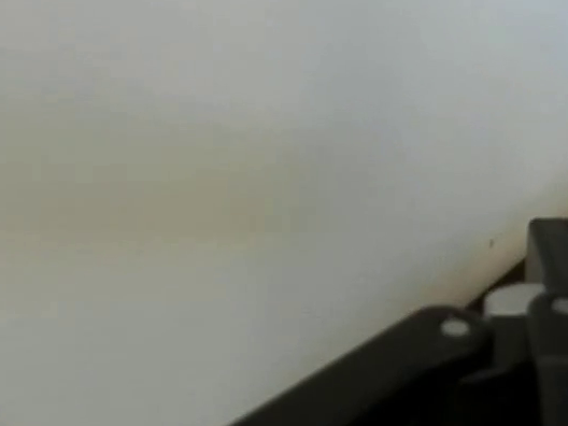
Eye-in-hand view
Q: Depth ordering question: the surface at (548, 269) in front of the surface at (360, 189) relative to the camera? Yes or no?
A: Yes
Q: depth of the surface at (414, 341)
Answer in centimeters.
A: ~11 cm
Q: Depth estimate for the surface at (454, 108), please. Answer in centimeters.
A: ~18 cm
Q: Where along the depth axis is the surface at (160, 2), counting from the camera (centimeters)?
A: ~14 cm
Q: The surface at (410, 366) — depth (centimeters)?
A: ~11 cm
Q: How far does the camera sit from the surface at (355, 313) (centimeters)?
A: ~20 cm
